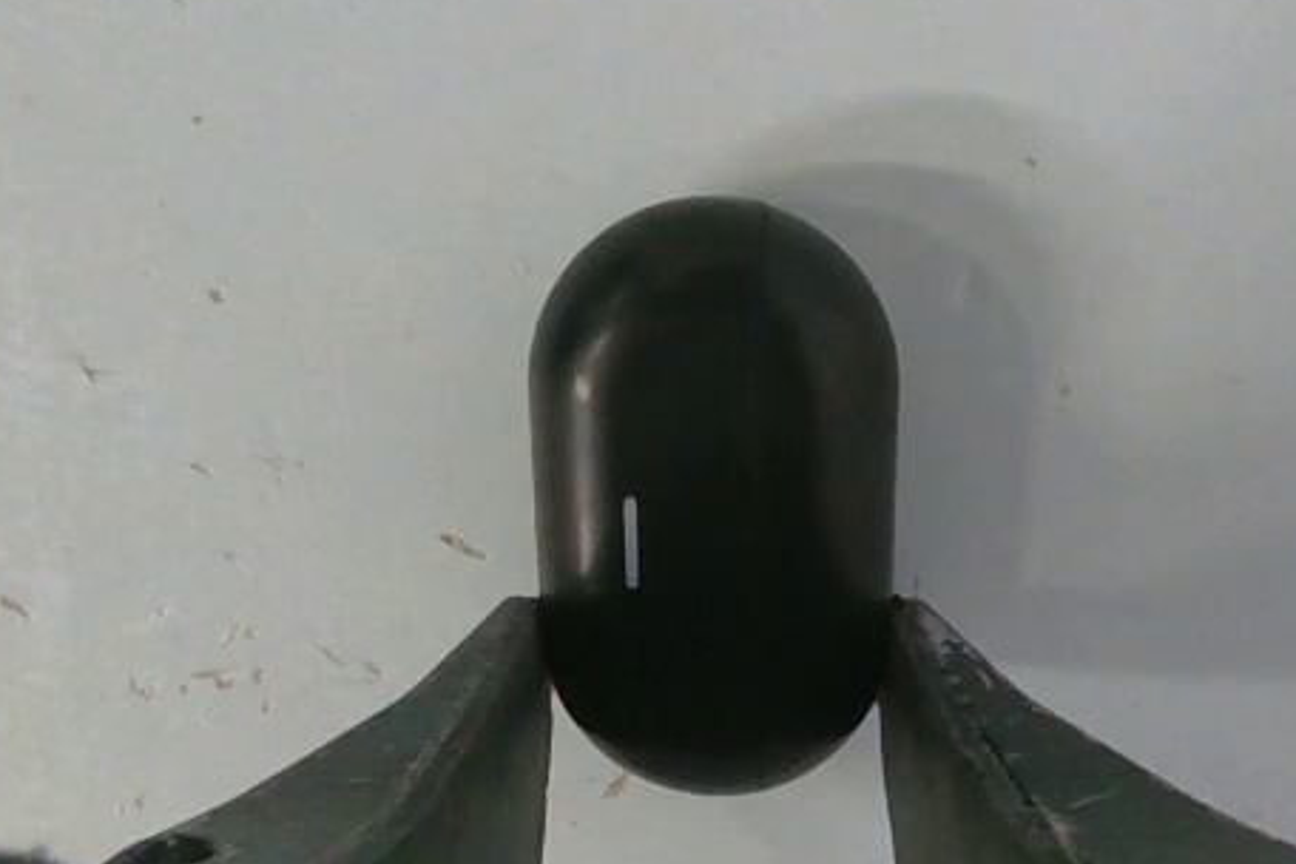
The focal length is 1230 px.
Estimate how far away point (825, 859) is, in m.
0.16
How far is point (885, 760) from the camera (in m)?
0.15
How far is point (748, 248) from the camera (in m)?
0.12
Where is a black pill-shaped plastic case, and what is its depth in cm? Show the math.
Location: (709, 353)
Opposite edges: (713, 200), (713, 791)
Size in the image = 791 - 200 = 591 px
True size ≈ 6.4 cm
Distance = focal length · true size / size in the image = 1230 · 6.4 / 591 = 13.3 cm
